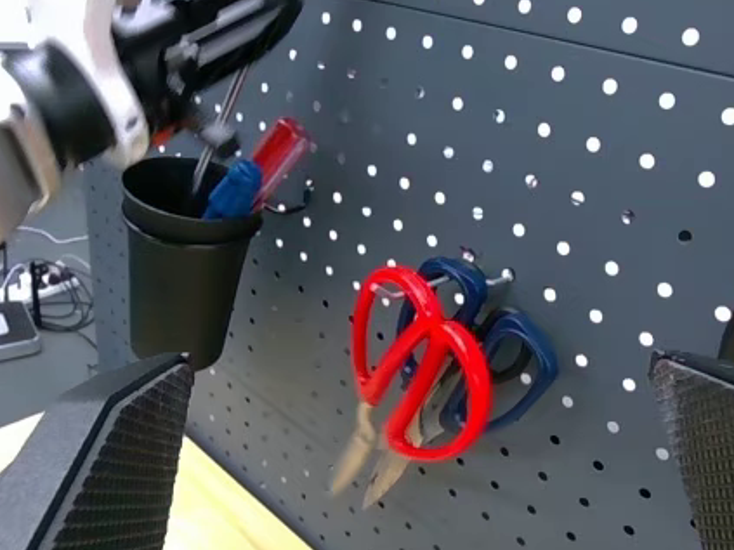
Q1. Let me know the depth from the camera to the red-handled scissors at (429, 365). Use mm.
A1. 304 mm.

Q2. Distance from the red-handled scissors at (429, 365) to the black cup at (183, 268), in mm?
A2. 149 mm.

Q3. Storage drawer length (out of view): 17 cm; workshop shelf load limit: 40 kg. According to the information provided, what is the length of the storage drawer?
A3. The storage drawer is 17 cm long.

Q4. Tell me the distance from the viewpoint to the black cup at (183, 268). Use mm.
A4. 369 mm.

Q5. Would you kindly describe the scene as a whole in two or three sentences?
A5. A grey perforated board holds scissors with red and blue handles on a metal hook, beside a dark cup containing tools with red and blue handles. Part of a mechanical arm reaches over the cup at the upper left, and two textured gripper fingers frame the lower part of the view. Cables and a pale yellow surface are visible at the left.

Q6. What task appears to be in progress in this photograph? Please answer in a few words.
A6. Handling tools at a pegboard.

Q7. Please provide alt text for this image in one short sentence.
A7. Scissors and a dark cup of tools hang on a grey pegboard in front of a gripper.

